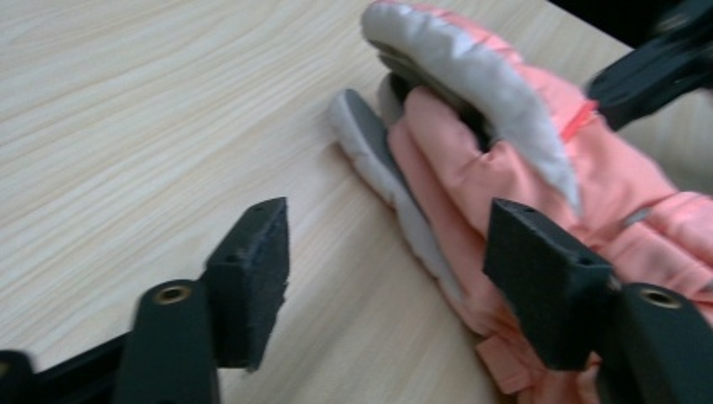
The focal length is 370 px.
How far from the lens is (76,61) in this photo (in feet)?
0.663

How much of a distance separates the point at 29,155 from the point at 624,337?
22.7cm

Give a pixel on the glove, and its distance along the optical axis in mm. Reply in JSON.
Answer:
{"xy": [503, 169], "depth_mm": 131}

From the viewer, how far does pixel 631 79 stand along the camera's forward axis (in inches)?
6.26

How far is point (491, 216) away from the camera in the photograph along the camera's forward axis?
10.3 centimetres

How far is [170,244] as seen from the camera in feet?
0.525

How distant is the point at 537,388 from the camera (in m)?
0.138

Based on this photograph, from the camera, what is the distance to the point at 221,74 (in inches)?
8.77

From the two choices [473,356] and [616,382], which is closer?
[616,382]

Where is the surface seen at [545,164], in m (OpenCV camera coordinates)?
(0.068, -0.013, 0.129)

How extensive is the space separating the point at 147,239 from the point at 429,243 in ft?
0.422

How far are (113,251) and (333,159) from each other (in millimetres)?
115

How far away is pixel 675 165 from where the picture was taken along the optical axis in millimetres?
284

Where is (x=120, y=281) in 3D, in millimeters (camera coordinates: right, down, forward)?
(-96, 33, 147)

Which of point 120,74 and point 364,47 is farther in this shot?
point 364,47

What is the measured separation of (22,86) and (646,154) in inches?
16.28

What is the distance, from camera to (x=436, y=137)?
6.31 inches

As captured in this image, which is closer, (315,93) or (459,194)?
(459,194)
